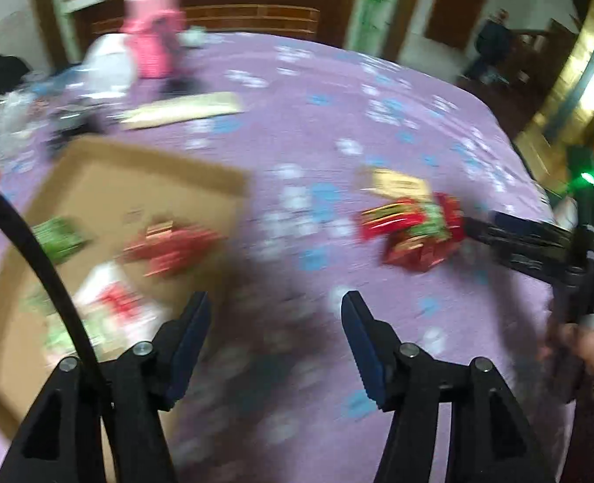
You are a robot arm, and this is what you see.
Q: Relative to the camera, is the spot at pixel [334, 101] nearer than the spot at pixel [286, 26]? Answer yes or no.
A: yes
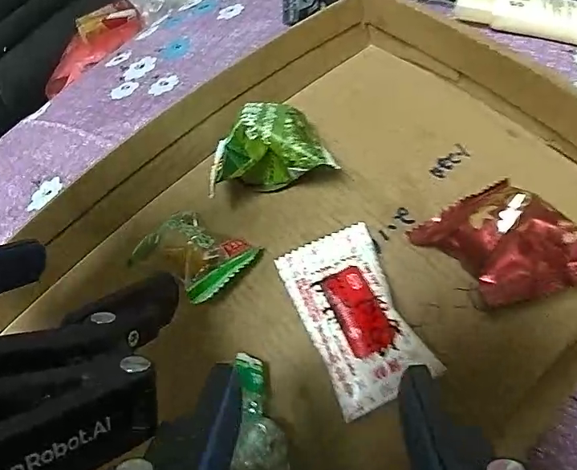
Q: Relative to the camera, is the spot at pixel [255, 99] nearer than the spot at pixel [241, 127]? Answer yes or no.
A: no
